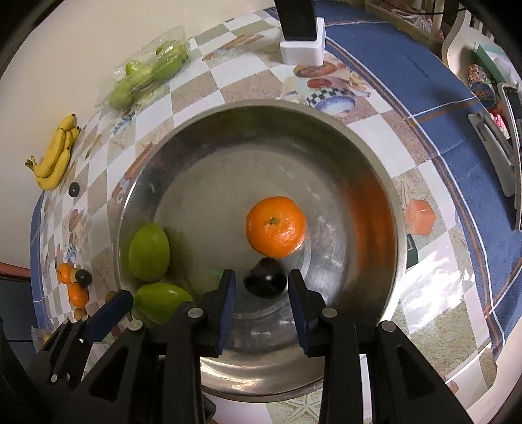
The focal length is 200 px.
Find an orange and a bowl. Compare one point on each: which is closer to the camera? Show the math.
Orange: at (276, 224), depth ≈ 11.7 cm
Bowl: at (240, 153), depth ≈ 16.9 cm
Comparison: 11.7 < 16.9
Answer: orange
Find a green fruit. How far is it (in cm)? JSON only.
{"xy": [149, 249], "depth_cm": 14.5}
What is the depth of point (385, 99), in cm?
14.5
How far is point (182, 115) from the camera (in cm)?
20.4
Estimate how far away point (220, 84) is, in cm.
20.1
